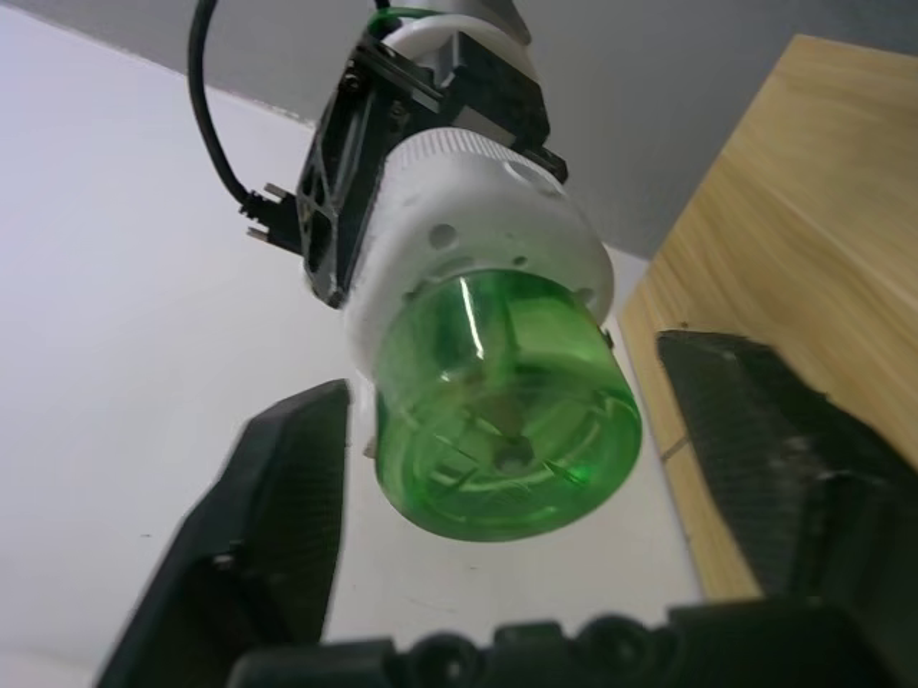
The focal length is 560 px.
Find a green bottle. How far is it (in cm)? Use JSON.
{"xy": [550, 400], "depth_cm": 9.4}
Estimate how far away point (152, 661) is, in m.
0.062
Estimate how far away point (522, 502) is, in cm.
10.8
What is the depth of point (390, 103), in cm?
15.1
